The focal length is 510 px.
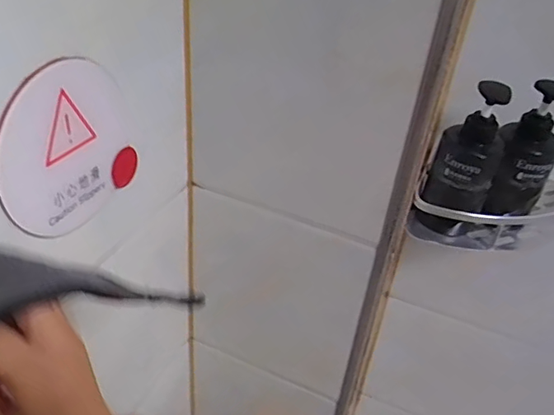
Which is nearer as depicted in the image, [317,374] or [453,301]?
[317,374]

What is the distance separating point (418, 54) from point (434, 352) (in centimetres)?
75.2

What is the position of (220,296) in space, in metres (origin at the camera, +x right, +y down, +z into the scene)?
(-0.083, 0.130, 0.750)

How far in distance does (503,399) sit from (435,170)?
0.68m

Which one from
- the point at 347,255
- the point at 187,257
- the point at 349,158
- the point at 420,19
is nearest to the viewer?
the point at 420,19

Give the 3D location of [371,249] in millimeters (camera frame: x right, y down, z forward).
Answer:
(108, 48, 586)

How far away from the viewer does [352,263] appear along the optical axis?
61.9 centimetres

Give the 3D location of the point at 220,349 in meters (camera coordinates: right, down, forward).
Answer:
(-0.088, 0.221, 0.795)

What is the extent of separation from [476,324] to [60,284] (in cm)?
81.7

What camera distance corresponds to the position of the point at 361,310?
67.0 cm

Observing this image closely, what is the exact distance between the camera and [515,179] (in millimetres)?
586

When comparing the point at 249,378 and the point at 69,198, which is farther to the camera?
the point at 249,378

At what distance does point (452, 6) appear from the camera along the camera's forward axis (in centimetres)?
41.3

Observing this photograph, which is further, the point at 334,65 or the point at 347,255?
the point at 347,255

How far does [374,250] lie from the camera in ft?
1.93

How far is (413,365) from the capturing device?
42.26 inches

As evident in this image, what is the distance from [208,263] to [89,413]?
1.445 ft

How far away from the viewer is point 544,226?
62.9 centimetres

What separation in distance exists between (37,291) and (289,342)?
0.52 metres

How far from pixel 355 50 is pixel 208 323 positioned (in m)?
0.48

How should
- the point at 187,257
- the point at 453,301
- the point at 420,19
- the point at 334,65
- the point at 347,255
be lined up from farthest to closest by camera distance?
1. the point at 453,301
2. the point at 187,257
3. the point at 347,255
4. the point at 334,65
5. the point at 420,19

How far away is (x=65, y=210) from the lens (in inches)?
17.16

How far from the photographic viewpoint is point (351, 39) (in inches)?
18.44
